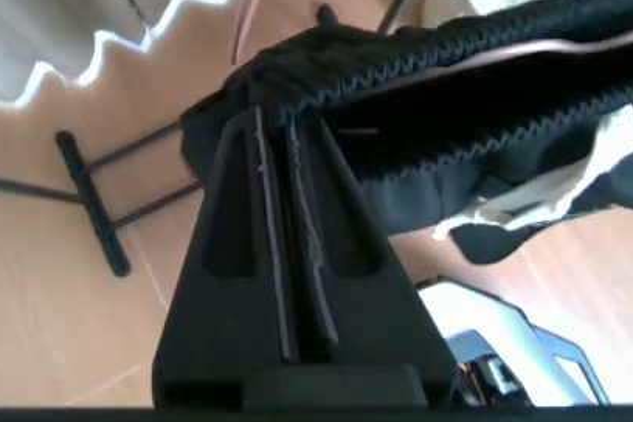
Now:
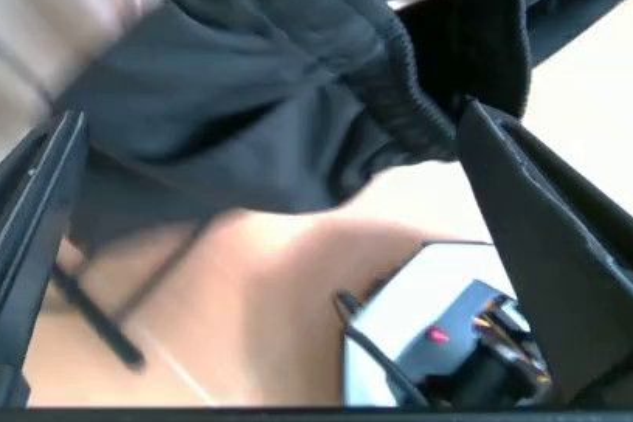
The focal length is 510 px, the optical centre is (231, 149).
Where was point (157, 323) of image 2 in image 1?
[151, 238]
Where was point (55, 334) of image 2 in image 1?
[58, 219]
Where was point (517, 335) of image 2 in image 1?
[489, 391]
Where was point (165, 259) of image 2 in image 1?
[179, 186]
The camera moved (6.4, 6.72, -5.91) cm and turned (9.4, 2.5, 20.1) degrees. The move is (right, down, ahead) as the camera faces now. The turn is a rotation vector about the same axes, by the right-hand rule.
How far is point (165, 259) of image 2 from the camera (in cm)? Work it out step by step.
In image 1: (179, 186)
Lens distortion: small
Without the rotation = (179, 186) rotated by (-9.4, -2.5, -20.1) degrees = (186, 291)
Parallax in y = 291 - 259 = 32 px
Pixels from centre = 291 - 149 = 142 px
Depth = (focal length × move down - pixels from centre × move ahead) / parallax = (510 × 6.72 - 142 × (-5.91)) / 32 = (3427.2 - (-839.22)) / 32 = 4266.42 / 32 = 133.3 cm
